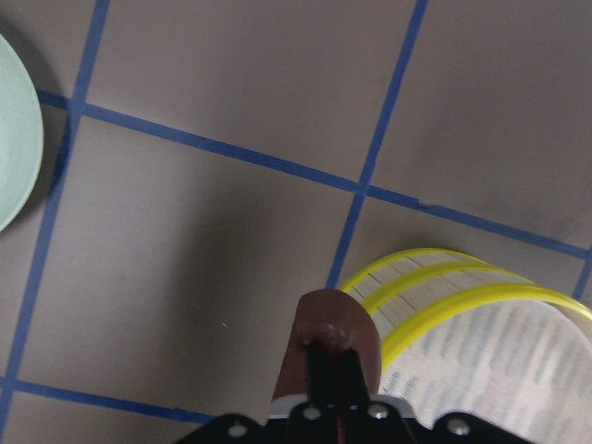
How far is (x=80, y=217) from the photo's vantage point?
0.349m

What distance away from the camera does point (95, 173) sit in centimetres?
34.6

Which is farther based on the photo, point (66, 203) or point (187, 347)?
point (187, 347)

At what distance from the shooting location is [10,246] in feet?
1.132

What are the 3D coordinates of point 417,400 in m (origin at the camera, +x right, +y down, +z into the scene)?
(0.088, 0.134, 0.319)

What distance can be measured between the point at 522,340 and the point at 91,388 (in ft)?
1.174

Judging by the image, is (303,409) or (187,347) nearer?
(303,409)

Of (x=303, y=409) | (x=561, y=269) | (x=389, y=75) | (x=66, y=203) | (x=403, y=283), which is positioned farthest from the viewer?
(x=561, y=269)

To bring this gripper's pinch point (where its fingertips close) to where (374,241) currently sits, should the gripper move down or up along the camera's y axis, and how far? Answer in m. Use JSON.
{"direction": "up", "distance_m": 0.040}

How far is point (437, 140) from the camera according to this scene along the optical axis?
0.383 metres

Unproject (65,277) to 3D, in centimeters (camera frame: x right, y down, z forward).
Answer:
(-19.5, 4.7, 35.5)

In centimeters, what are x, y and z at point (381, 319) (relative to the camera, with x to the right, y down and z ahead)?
(5.7, 6.9, 30.1)

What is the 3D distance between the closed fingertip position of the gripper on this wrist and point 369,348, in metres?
0.018

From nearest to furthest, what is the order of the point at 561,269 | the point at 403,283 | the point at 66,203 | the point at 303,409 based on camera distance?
the point at 303,409 < the point at 403,283 < the point at 66,203 < the point at 561,269

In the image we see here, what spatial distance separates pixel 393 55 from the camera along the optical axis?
367 mm

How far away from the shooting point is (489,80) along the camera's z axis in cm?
38.3

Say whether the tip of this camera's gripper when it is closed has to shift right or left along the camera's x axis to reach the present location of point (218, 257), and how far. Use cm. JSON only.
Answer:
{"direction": "left", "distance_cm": 8.2}

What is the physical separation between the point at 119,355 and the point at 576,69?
1.593 ft

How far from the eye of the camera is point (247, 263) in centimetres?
37.5

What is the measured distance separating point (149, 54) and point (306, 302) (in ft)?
0.863

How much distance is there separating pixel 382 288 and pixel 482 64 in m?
0.220

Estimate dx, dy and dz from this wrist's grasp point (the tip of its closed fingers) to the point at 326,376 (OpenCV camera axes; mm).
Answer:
(-3, -8, -23)

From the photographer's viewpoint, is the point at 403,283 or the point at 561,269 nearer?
the point at 403,283

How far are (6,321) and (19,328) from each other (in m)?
0.012

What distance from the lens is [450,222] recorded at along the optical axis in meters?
0.396

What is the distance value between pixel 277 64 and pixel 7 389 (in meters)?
0.357

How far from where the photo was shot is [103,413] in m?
0.375
